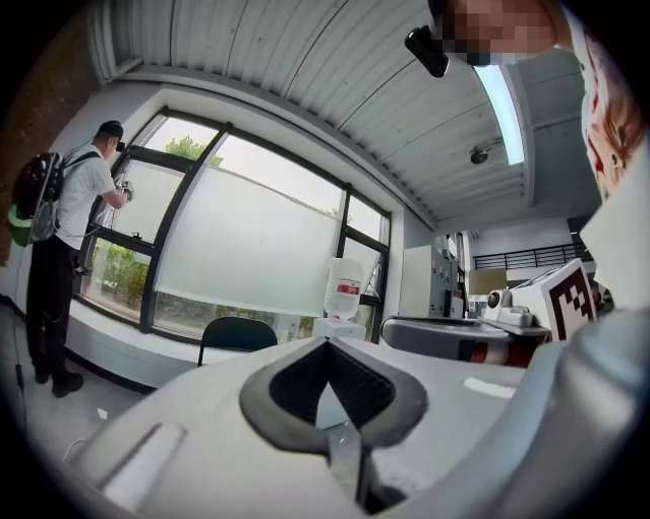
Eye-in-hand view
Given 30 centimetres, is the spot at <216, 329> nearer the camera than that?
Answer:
No.
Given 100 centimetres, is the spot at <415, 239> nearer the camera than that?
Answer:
No.
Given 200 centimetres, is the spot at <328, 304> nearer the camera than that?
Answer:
Yes.
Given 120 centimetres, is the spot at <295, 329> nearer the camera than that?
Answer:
No.
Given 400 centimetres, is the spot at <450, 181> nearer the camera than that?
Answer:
Yes.
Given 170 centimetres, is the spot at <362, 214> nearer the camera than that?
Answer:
No.
